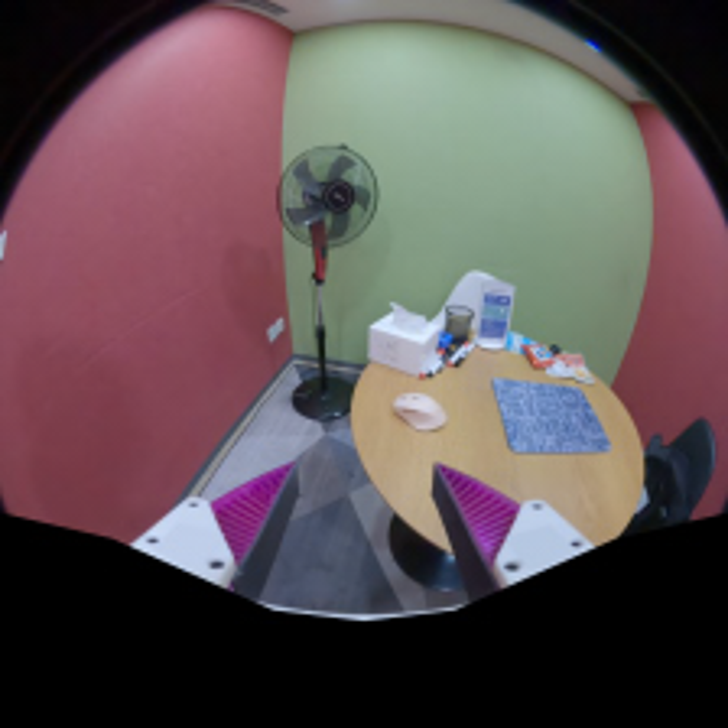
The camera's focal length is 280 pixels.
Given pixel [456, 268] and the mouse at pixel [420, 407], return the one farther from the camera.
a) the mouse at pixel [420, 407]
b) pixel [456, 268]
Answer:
b)
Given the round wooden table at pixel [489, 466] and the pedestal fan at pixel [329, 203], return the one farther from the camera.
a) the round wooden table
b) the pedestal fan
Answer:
b)
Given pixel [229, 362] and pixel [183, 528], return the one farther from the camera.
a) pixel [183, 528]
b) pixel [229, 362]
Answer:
b)
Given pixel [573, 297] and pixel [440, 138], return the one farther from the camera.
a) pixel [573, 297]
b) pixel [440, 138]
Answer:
a)
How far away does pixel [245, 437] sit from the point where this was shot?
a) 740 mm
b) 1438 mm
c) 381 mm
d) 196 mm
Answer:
b)
